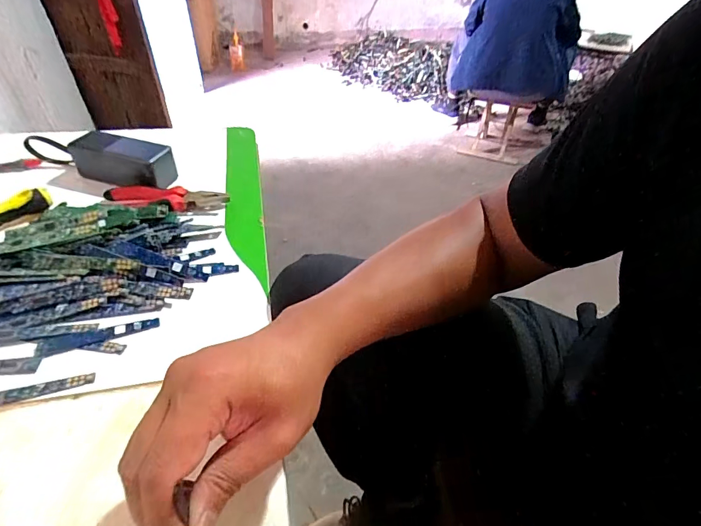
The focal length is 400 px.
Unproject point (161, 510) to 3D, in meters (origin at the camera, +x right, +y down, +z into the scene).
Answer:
(-0.085, 0.111, 0.182)

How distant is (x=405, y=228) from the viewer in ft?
5.53

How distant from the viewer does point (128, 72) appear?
4.826 ft

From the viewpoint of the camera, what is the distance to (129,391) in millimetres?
327

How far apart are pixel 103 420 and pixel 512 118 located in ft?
6.91

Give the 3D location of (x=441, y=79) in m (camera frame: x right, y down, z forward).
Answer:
(0.561, -1.131, 2.485)

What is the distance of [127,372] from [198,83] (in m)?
2.53

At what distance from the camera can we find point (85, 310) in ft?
1.27

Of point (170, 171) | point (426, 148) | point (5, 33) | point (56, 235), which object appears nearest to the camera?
point (56, 235)

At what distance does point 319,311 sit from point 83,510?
0.20 metres

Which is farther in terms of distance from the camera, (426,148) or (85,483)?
(426,148)

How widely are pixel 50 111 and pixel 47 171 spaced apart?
3.397 ft

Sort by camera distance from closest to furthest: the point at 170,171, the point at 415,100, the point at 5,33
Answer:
the point at 170,171 → the point at 5,33 → the point at 415,100

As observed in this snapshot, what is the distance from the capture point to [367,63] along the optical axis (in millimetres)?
2652

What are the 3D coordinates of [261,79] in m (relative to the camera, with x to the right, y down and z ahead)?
(-0.529, -1.093, 2.402)

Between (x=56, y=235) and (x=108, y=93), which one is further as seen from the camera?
(x=108, y=93)

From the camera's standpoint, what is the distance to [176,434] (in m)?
0.19

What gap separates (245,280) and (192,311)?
6.3 centimetres

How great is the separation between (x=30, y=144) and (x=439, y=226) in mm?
591

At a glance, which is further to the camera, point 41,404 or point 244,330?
point 244,330

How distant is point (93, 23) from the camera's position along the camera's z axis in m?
1.43

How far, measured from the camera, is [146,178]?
55.6 centimetres

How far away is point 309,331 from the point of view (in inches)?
10.48
